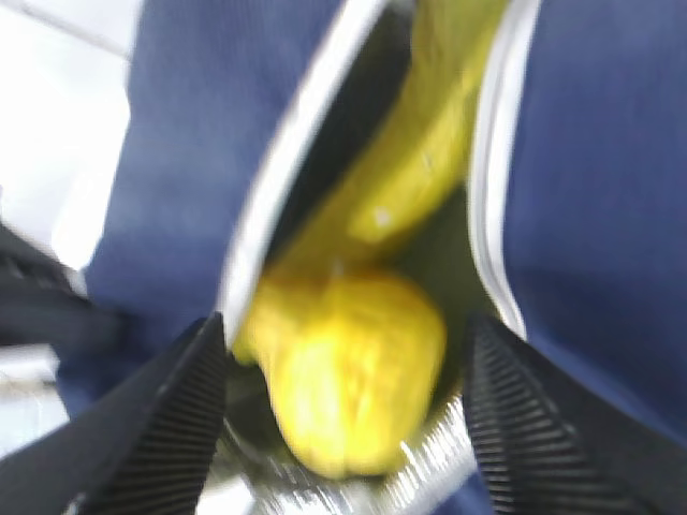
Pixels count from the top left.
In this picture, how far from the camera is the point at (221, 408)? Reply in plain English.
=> 0.115 m.
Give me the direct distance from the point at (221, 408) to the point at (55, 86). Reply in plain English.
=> I'd say 0.456 m.
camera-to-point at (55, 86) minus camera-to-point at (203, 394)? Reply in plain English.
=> The point at (55, 86) is 0.368 m farther back.
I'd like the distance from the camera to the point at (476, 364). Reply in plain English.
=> It's 0.108 m away.
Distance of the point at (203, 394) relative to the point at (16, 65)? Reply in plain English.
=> Straight line: 0.495 m.
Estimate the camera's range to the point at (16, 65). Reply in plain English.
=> It's about 0.476 m away.
